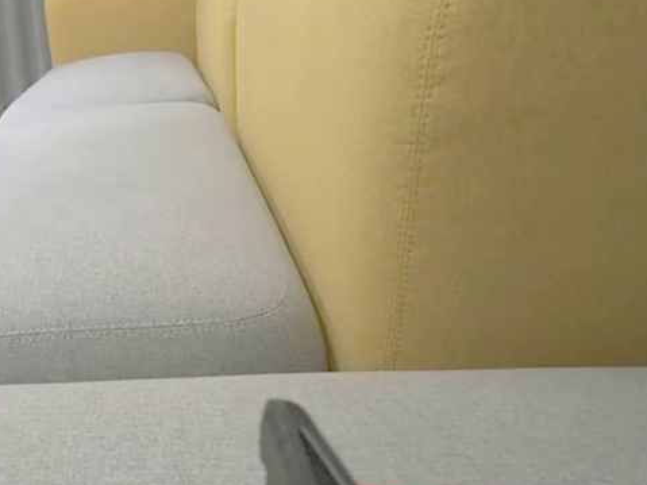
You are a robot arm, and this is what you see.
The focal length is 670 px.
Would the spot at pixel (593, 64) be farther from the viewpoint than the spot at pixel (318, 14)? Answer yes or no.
No
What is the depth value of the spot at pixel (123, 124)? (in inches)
49.1 inches
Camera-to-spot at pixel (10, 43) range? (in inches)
134.5 inches
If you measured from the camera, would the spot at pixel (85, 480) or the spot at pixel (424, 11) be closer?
The spot at pixel (85, 480)
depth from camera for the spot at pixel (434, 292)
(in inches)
21.6 inches
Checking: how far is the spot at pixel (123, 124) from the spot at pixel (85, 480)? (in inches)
41.1 inches
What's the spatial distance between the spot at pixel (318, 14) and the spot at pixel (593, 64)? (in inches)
11.8 inches
